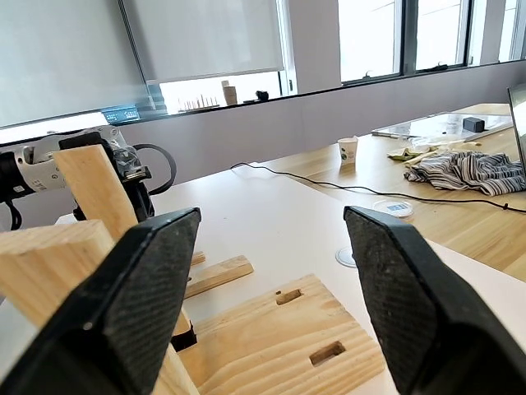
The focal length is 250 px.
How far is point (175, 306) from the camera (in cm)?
7.9
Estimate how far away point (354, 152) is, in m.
0.917
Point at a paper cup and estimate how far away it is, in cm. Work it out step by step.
Pixel: (349, 143)
Endpoints: (347, 137), (350, 162)
Size in the image = sqrt((350 - 347)^2 + (162 - 137)^2) = 25 px
True size: about 9.3 cm
Distance = focal length * true size / size in the image = 250 * 9.3 / 25 = 93.0 cm
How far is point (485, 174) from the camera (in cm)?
60.2
